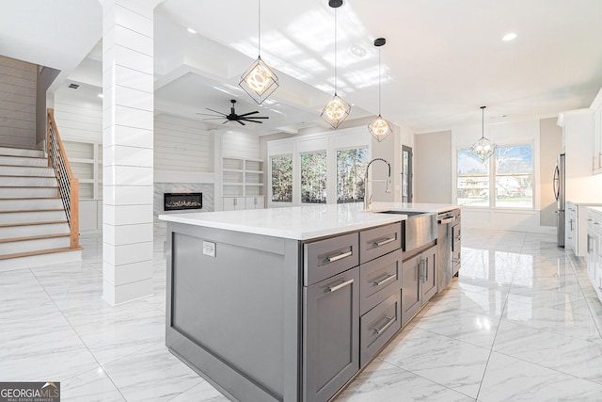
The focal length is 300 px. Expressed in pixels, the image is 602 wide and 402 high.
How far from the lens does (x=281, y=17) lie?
10.7 ft

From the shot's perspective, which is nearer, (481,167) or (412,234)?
(412,234)

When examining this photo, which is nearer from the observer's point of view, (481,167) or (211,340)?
(211,340)

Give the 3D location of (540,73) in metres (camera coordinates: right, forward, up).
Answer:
(3.78, 4.73, 2.01)

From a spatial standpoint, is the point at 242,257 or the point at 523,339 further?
the point at 523,339

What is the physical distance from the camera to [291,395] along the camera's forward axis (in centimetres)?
125

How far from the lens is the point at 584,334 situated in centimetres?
221

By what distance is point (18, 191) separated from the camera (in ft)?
16.3

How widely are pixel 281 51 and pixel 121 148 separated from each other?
243 centimetres

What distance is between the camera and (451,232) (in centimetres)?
318

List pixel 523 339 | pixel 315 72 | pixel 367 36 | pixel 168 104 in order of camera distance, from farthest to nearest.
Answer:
1. pixel 168 104
2. pixel 315 72
3. pixel 367 36
4. pixel 523 339

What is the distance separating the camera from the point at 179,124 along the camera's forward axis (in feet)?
28.3

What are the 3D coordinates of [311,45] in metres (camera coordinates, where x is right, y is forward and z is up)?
(0.14, 3.86, 2.00)

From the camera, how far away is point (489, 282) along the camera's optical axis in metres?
3.50

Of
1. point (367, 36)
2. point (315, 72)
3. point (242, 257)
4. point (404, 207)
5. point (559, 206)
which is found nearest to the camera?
point (242, 257)

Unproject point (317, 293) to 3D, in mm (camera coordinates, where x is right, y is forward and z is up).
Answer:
(70, 1279, -394)

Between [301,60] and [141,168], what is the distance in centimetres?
270

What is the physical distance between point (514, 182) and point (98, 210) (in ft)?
33.4

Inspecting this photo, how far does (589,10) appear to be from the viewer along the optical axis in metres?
3.09

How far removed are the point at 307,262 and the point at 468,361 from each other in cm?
142

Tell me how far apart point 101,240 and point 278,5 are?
551 cm

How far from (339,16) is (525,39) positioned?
237 cm

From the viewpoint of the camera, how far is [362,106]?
21.8 ft
